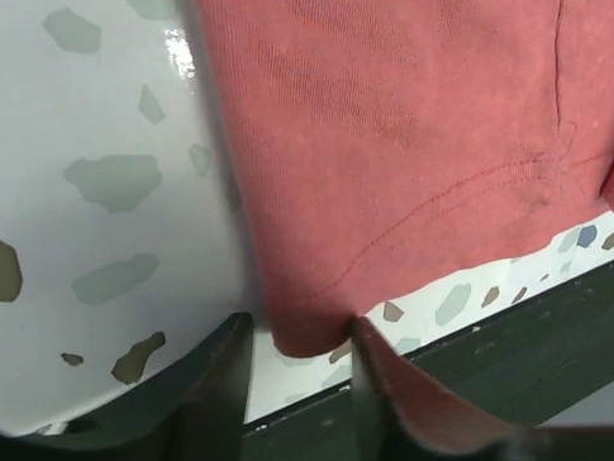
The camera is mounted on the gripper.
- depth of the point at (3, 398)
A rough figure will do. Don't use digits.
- one hundred twenty-seven millimetres
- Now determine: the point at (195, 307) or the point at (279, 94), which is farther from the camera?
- the point at (195, 307)
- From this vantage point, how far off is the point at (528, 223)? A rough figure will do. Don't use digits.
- one hundred eighty-three millimetres
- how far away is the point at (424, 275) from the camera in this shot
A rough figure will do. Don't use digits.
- one hundred seventy-two millimetres
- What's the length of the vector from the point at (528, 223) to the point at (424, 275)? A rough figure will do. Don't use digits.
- forty-eight millimetres
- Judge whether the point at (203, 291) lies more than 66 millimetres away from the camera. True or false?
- true
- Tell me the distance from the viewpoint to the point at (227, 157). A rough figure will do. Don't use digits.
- one hundred twenty-three millimetres
